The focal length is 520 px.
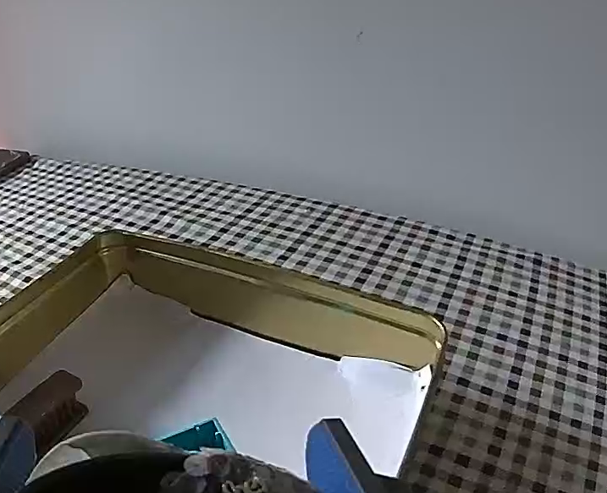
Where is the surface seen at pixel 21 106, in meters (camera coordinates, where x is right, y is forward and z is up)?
(-0.314, 0.518, 0.169)

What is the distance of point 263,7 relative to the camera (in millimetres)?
371

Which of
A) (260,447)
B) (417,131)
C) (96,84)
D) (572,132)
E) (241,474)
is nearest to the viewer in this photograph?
(241,474)

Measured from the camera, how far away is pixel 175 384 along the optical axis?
0.788 ft

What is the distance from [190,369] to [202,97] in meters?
0.266

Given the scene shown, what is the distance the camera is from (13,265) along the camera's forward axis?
1.082ft

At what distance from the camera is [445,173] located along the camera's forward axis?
38.3 centimetres

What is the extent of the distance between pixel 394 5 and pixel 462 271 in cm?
18.7

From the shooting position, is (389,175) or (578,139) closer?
(578,139)

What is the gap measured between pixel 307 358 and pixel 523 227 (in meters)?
0.218

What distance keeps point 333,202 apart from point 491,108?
0.508 ft

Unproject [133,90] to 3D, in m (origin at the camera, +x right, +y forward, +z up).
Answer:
(-0.153, 0.454, 0.150)

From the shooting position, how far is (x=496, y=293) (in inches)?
12.72

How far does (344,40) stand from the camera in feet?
1.189

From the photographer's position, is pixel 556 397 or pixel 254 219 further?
pixel 254 219

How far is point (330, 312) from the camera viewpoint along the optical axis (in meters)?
0.244

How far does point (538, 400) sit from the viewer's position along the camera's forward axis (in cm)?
24.6

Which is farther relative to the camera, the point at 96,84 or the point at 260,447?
the point at 96,84

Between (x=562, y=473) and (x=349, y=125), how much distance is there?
0.936 ft

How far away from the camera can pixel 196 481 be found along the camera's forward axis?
0.278 ft

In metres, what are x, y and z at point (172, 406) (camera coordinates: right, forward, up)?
(-0.060, 0.229, -0.075)

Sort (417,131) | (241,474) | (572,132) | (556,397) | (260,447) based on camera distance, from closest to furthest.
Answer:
(241,474) < (260,447) < (556,397) < (572,132) < (417,131)

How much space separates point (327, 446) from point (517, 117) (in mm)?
310
